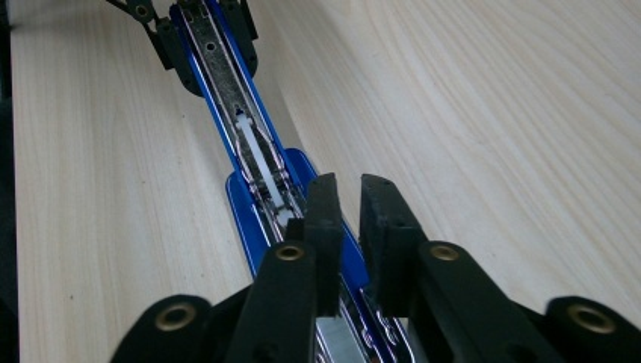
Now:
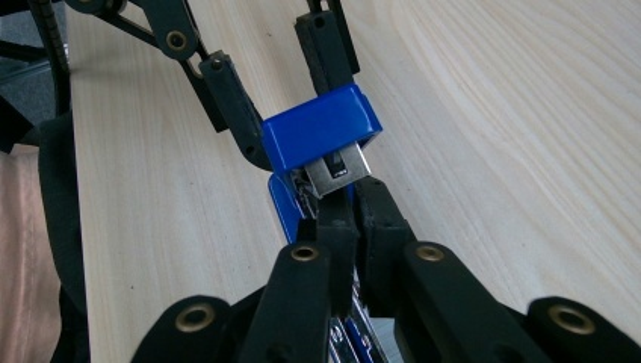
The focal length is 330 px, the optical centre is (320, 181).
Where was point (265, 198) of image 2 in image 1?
[223, 200]
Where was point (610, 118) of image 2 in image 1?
[586, 122]
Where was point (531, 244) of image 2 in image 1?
[502, 254]
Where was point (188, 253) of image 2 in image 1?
[136, 259]
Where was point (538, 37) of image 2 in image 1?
[518, 33]
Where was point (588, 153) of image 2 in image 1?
[564, 158]
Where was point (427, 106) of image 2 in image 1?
[400, 104]
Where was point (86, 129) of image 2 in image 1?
[28, 119]
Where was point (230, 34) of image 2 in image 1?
hidden
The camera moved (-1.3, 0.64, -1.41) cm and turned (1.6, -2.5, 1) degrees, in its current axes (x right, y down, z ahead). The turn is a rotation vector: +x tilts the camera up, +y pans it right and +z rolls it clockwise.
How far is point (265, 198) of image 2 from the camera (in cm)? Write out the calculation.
Match in image 1: (223, 200)
Lens distortion: small
Corrected for the turn = (223, 200) rotated by (-1.6, 2.5, -1) degrees = (239, 211)
Parallax in x = 239 − 265 = -26 px
Pixels from centre = 239 − 320 = -81 px
Depth = (focal length × move right − pixels from centre × move ahead) / parallax = (330 × (-1.3) − (-81) × (-1.41)) / (-26) = (-429 − 114.21) / (-26) = -543.21 / (-26) = 20.9 cm
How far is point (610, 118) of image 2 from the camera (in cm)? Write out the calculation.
Match in image 1: (586, 122)
Lens distortion: small
Corrected for the turn = (586, 122) rotated by (-1.6, 2.5, -1) degrees = (608, 125)
Parallax in y = 125 − 118 = 7 px, too small to triangulate
Depth by eye ≈ 20.1 cm
